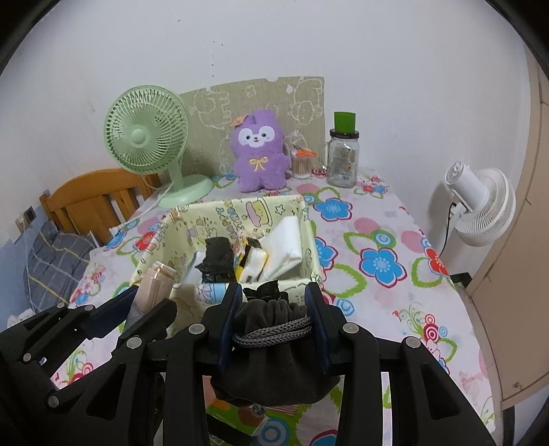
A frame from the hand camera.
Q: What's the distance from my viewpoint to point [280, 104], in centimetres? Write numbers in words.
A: Fifty-one centimetres.
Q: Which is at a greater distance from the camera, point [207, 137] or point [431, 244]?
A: Point [431, 244].
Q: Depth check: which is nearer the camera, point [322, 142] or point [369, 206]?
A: Point [369, 206].
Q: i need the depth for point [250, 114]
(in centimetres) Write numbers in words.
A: Fifty-two centimetres.
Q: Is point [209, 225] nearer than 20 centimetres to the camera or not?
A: No.
